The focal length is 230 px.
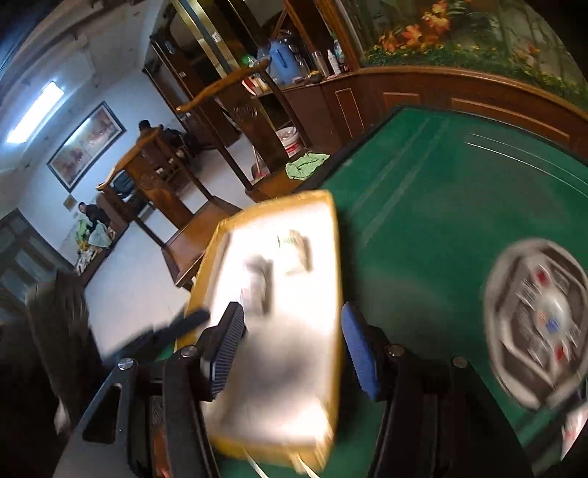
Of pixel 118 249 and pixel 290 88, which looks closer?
pixel 290 88

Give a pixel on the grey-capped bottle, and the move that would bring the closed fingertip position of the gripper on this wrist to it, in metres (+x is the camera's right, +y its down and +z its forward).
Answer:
(257, 285), offset (-0.043, 0.008, 0.134)

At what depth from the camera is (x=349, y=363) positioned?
0.646 feet

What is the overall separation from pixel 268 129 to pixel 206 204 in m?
0.523

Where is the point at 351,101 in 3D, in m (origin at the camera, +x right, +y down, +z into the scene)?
(0.367, -0.910, 1.161)

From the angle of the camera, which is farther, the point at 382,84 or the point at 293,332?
the point at 382,84

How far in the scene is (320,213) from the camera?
304 mm

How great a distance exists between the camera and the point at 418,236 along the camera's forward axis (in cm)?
24.9

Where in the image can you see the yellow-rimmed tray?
(333,257)

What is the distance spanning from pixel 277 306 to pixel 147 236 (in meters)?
3.089

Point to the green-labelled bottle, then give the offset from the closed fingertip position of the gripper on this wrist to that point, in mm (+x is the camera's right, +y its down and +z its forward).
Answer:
(294, 250), offset (1, -33, 144)

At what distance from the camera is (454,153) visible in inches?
11.78

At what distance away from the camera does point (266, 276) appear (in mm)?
283

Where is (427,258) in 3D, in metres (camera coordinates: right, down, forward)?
(0.154, 0.013, 0.227)

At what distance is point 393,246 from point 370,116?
1.315 metres

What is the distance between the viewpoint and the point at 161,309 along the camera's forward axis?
1607 millimetres

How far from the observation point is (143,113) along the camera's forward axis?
10.860 feet

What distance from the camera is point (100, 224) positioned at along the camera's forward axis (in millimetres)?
3052

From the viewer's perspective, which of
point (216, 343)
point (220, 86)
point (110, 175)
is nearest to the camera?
point (216, 343)

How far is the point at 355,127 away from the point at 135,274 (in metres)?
2.677
